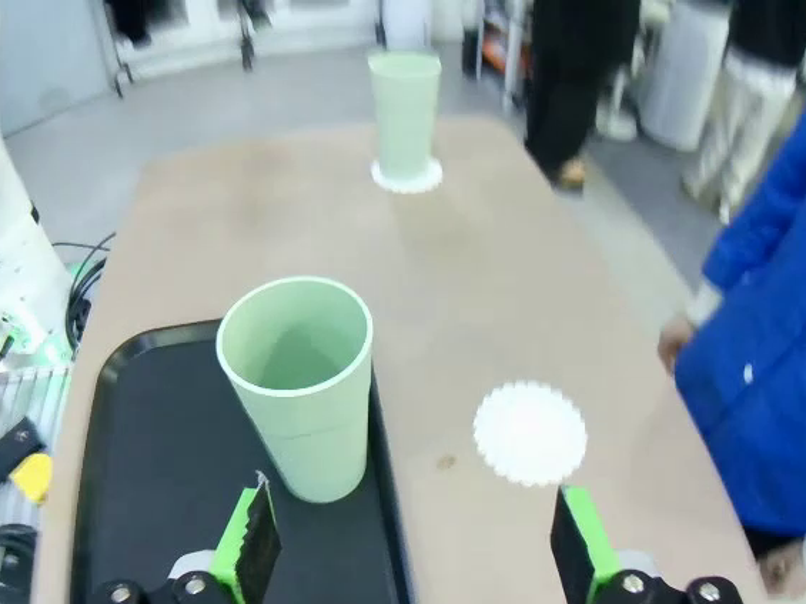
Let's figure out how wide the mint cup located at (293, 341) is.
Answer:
7.5cm
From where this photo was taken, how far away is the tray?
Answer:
40.0cm
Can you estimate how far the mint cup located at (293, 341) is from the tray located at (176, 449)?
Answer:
16.2cm
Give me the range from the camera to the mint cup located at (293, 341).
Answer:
33.5cm
